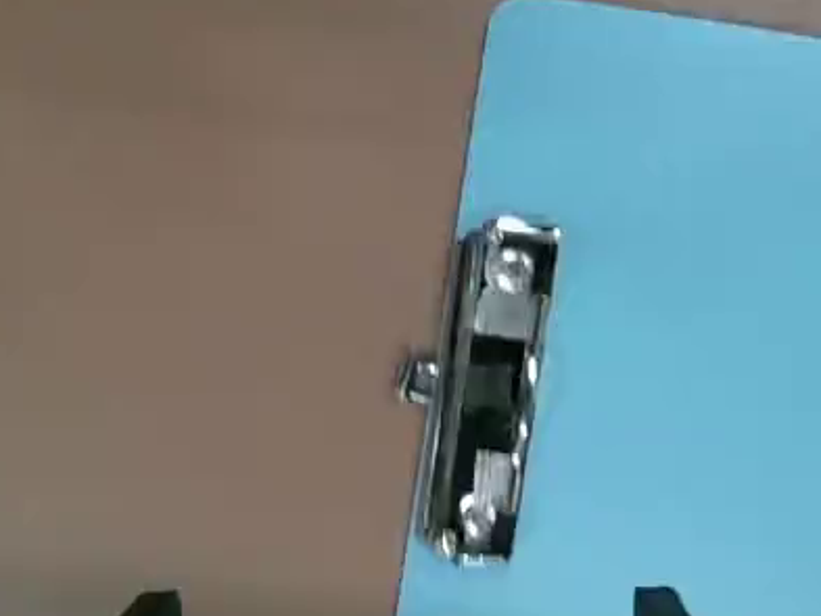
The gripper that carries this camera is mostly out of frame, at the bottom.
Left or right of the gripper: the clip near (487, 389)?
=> Right.
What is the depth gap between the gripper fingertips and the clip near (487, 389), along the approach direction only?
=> 70 millimeters.
